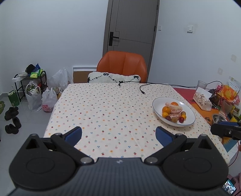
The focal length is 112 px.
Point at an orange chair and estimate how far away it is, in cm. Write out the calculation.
Position in the image: (122, 66)
Opposite edges: (100, 58), (147, 69)
Apparent size = √((147 - 100)² + (69 - 58)²) = 48 px
Actual size ≈ 44.8 cm
Distance from the camera = focal length · actual size / apparent size = 112 · 44.8 / 48 = 104.5 cm
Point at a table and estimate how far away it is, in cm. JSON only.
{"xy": [105, 108], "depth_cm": 46.2}
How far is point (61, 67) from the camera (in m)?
1.649
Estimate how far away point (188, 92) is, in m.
0.749
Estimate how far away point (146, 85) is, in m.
0.744
